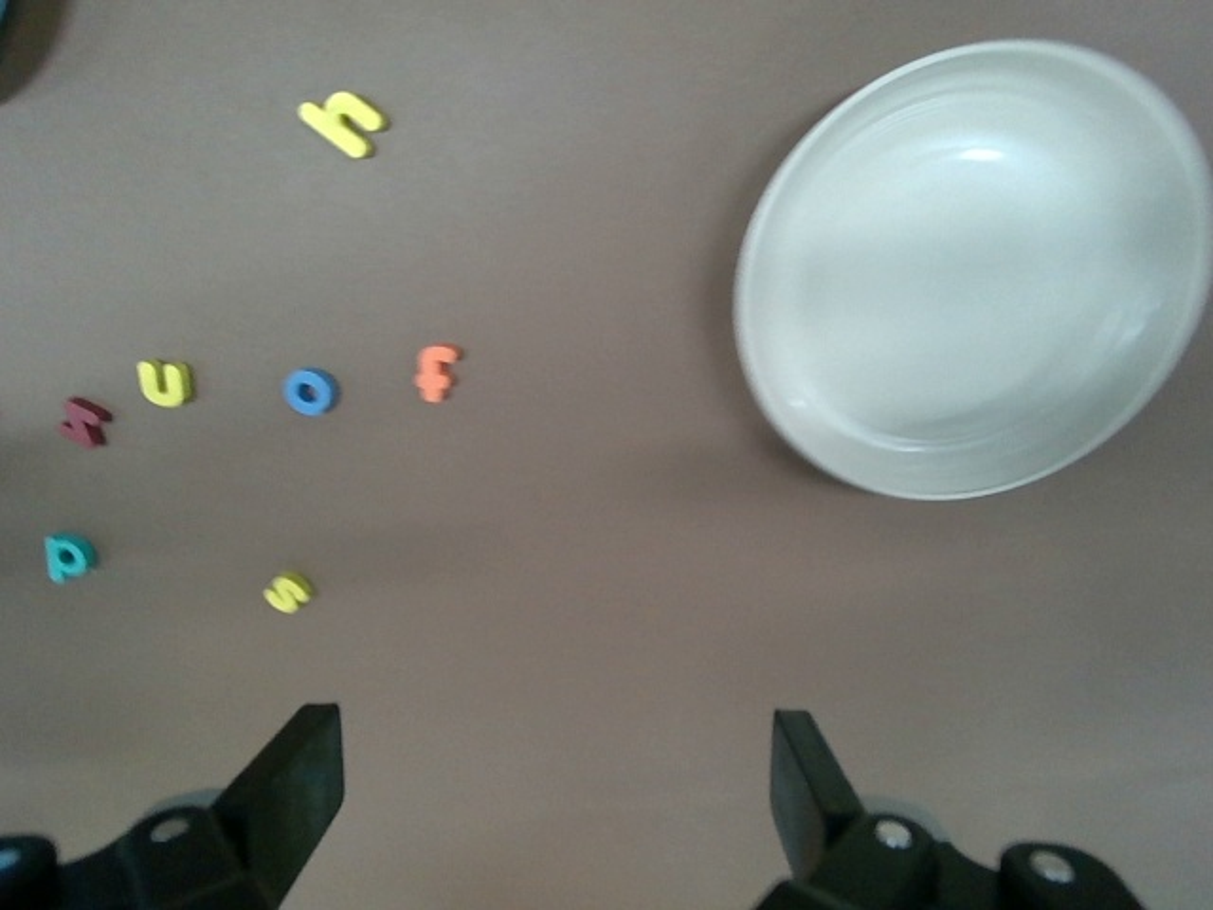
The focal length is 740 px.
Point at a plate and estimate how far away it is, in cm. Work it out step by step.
Position in the image: (975, 264)
Edges: (966, 46), (979, 493)
Apparent size = √((979 - 966)² + (493 - 46)²) = 447 px
Actual size ≈ 19.9 cm
Distance from the camera = focal length · actual size / apparent size = 740 · 19.9 / 447 = 32.9 cm
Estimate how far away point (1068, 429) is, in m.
0.349
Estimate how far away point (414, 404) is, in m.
0.394
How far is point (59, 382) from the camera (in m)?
0.408
